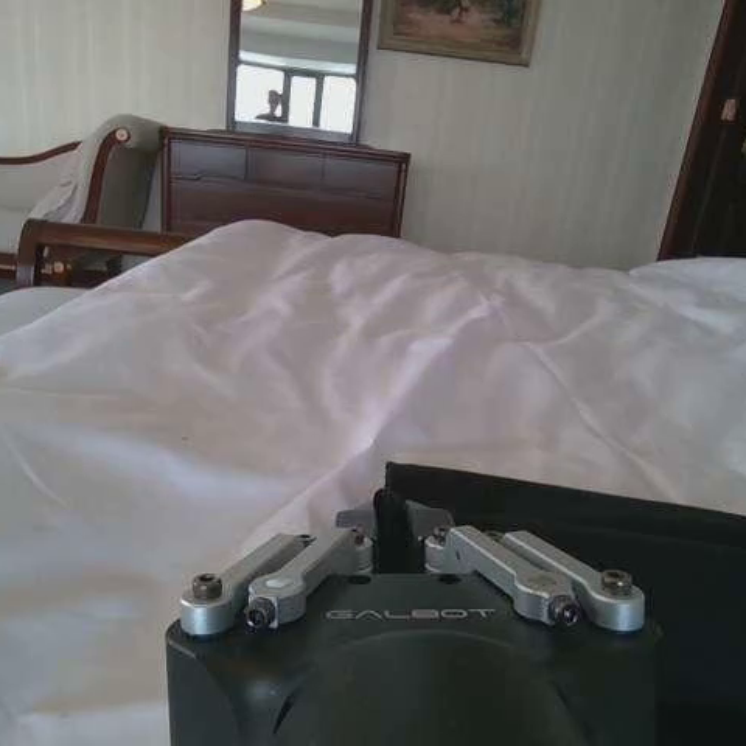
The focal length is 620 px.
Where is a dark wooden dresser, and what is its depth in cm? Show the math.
Pixel: (223, 177)
Edge pixels: (164, 182), (405, 186)
Size in pixels = √((405 − 164)² + (186 − 182)²) = 241 px
Physical size ≈ 112.6 cm
Distance from the camera = focal length × physical size ÷ size in pixels = 620 × 112.6 ÷ 241 = 289.7 cm
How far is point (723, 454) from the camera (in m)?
0.450
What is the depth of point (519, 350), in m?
0.616
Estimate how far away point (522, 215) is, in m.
3.437
